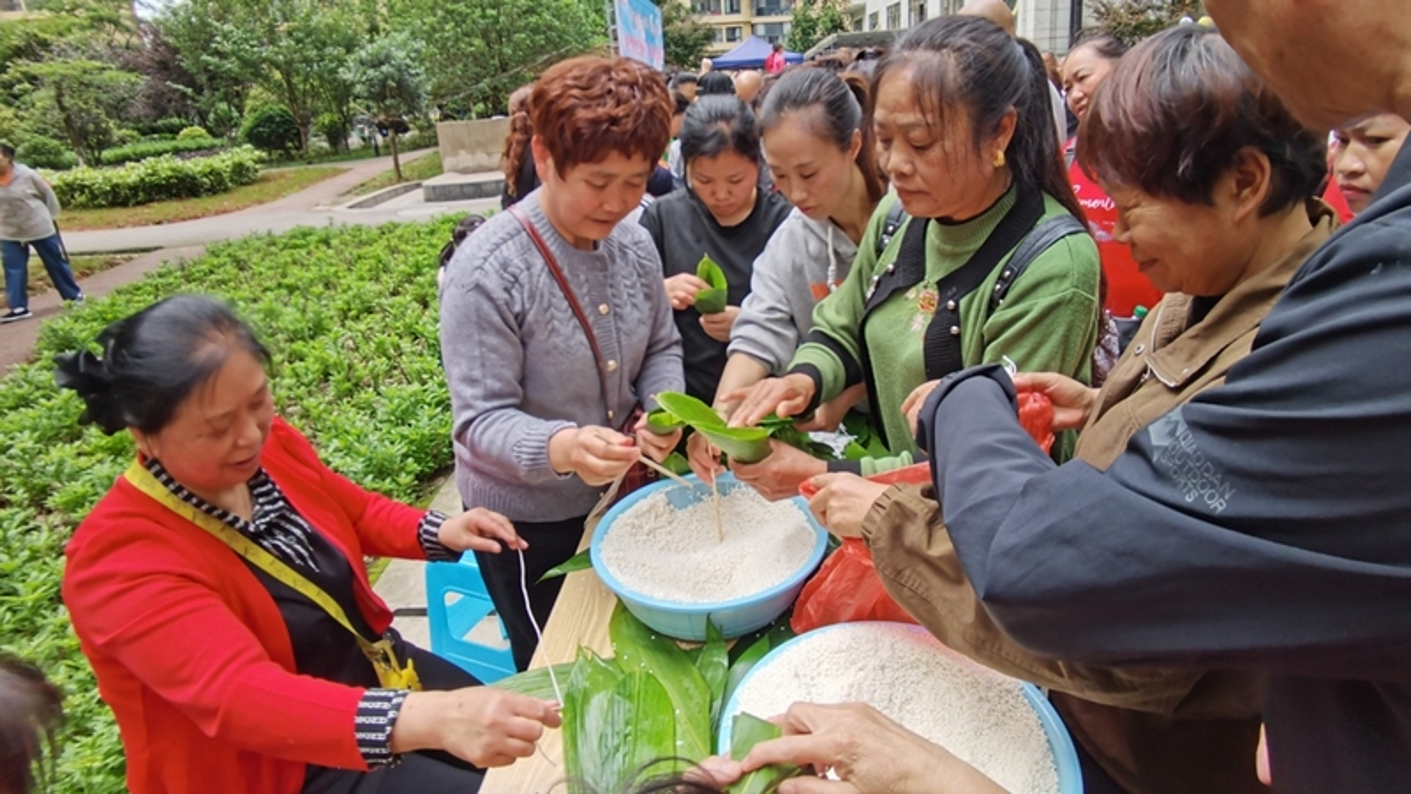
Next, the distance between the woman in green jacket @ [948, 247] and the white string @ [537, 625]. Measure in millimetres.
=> That's roughly 886 mm.
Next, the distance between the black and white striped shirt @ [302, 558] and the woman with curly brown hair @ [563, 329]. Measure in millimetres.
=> That's roughly 537 mm.
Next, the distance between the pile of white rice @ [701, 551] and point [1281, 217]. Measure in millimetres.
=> That's roughly 899 mm.
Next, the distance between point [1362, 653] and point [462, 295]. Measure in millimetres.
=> That's roughly 1246 mm.
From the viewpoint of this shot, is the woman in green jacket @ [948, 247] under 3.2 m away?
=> yes
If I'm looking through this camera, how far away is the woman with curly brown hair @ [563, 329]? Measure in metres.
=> The camera is 1.636 m from the woman with curly brown hair @ [563, 329].
